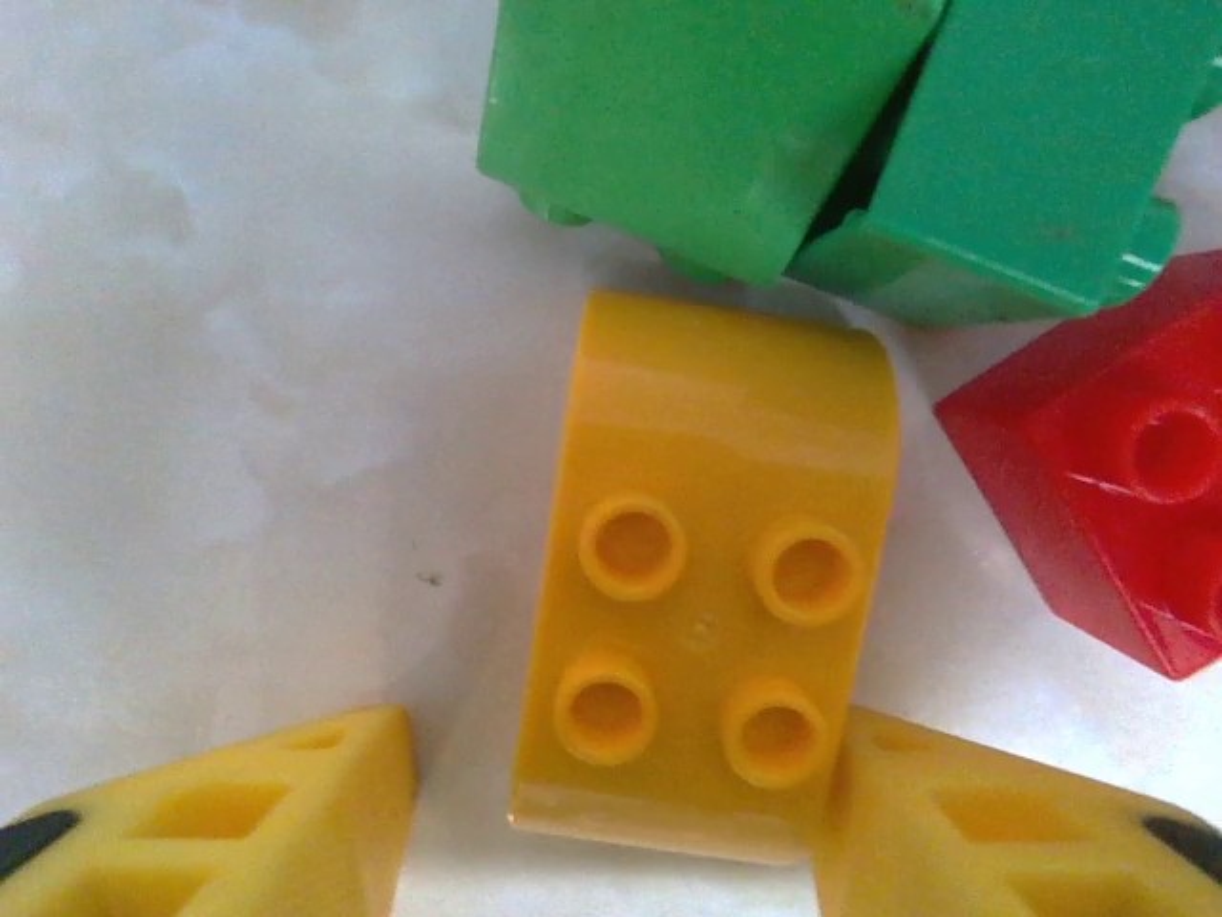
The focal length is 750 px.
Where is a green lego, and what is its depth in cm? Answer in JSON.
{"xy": [694, 125], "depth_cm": 6.2}
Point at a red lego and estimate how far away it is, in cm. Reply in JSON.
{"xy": [1089, 438], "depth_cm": 6.9}
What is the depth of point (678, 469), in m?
0.069
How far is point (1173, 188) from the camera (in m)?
0.084
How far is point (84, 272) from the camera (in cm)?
8.6
